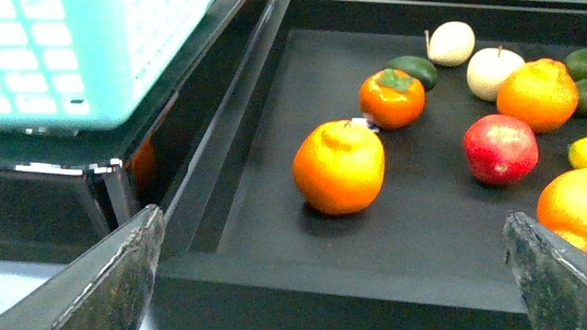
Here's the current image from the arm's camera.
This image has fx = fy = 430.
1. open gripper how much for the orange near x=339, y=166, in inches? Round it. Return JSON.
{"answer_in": 4}
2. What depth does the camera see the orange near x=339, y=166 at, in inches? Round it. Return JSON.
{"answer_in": 17}
